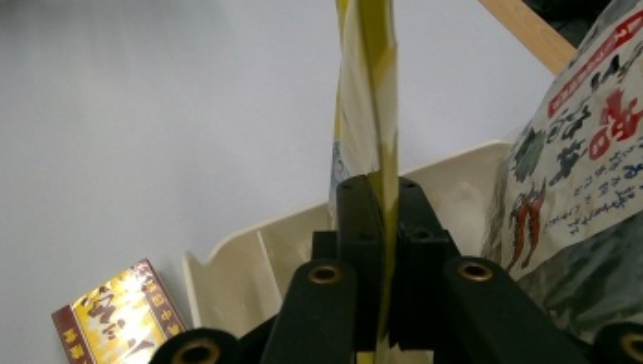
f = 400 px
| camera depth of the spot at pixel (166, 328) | 23 cm |
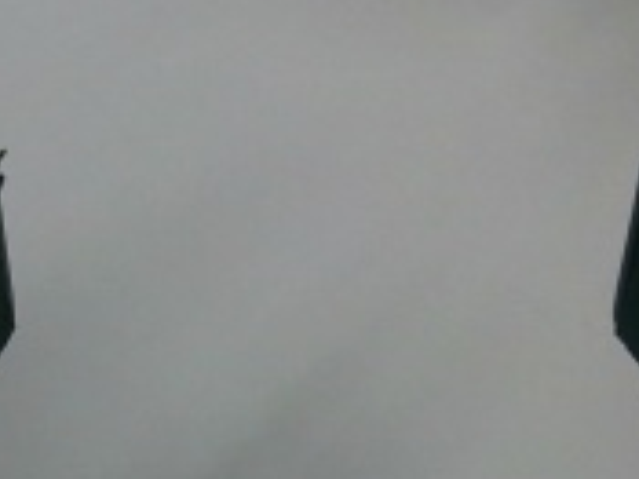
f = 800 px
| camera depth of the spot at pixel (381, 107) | 25 cm |
